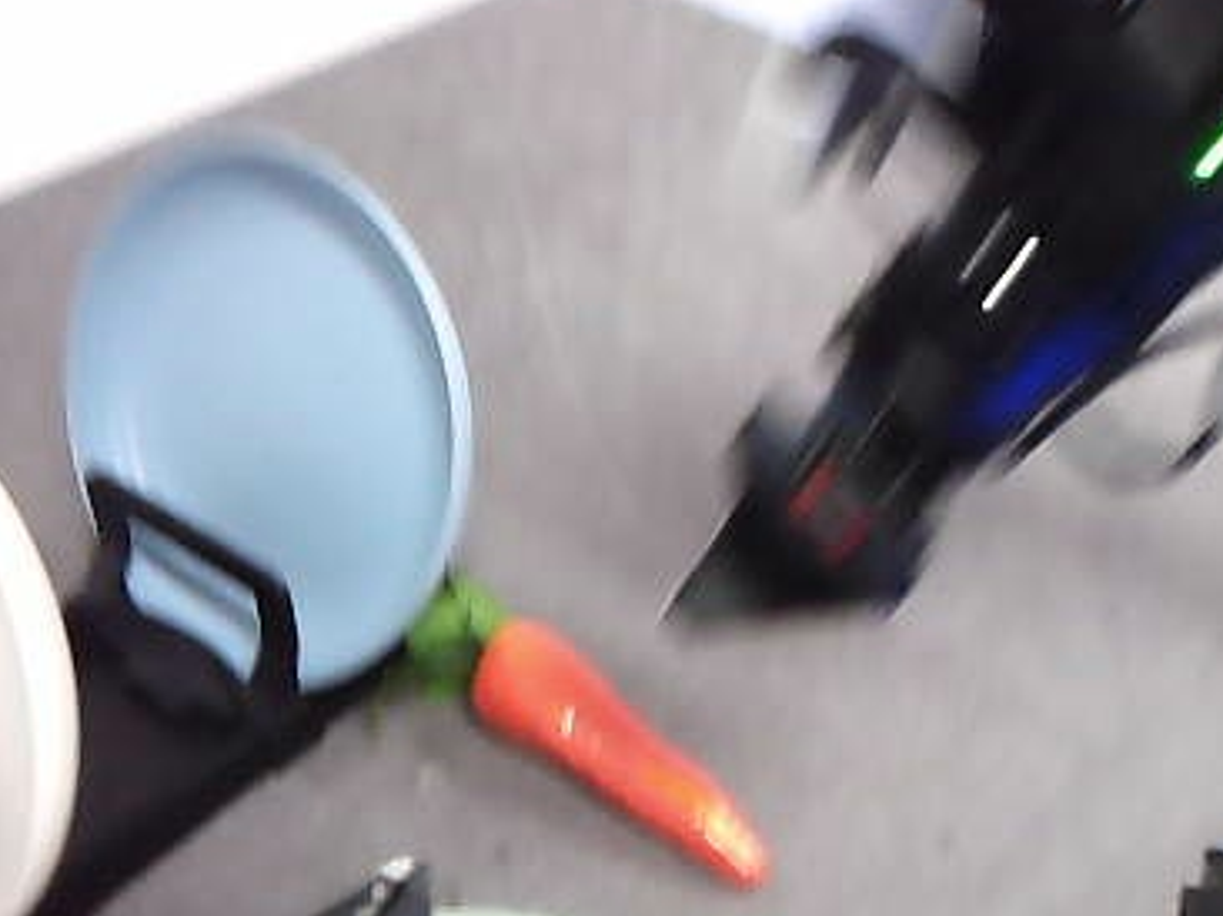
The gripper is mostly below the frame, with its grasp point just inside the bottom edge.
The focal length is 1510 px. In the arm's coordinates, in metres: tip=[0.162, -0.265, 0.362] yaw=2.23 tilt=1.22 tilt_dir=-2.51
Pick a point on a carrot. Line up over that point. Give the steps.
Carrot: at (606, 743)
Spot straight below the gripper: below the picture
Offset right in the picture ~ -0.055 m
Offset up in the picture ~ 0.317 m
Picture right, in the arm's axes = (cos(yaw), sin(yaw)) = (cos(2.23), sin(2.23)) = (-0.612, 0.790)
Picture up, in the arm's axes = (-sin(yaw), cos(yaw)) = (-0.790, -0.612)
Move = offset right * picture right + offset up * picture up = -0.055 * (-0.612, 0.790) + 0.317 * (-0.790, -0.612) = (-0.217, -0.237) m
Target = tip + move = (0.162, -0.265) + (-0.217, -0.237) = (-0.055, -0.502) m
Length of the move = sqrt((-0.217)**2 + (-0.237)**2) = 0.321 m
Lined up before moving (within 0.02 m)? 0.321 >= 0.02, so no
